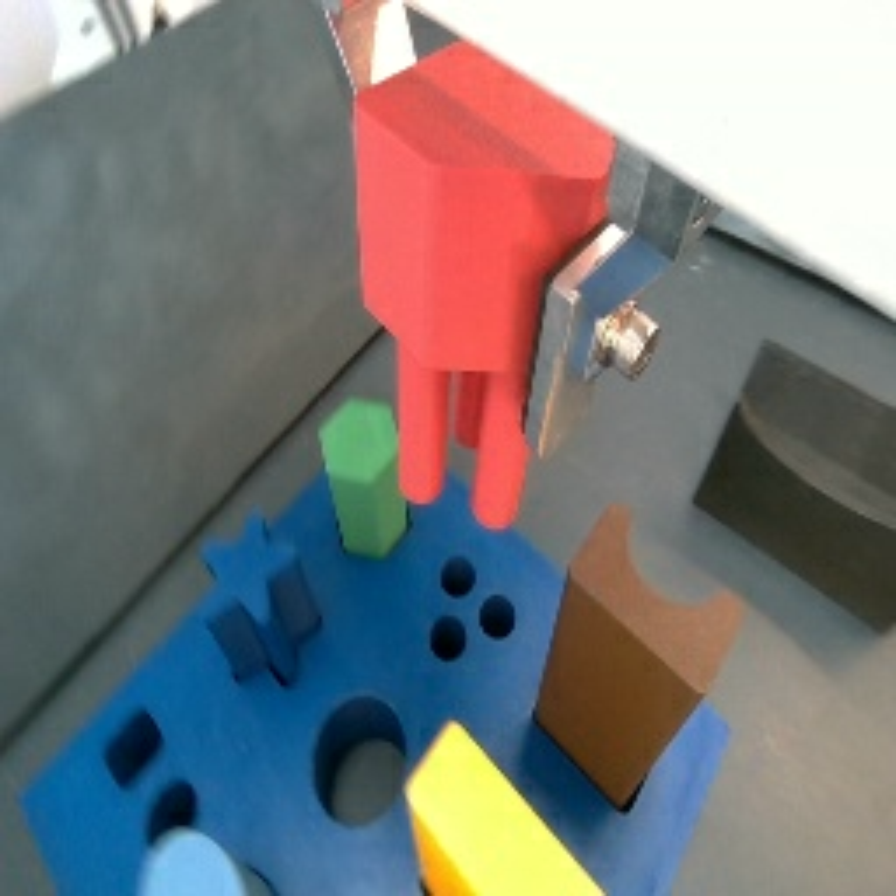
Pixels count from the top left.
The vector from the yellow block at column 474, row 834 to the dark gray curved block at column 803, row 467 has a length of 33.7 cm.
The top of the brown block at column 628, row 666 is 15.0 cm above the table.
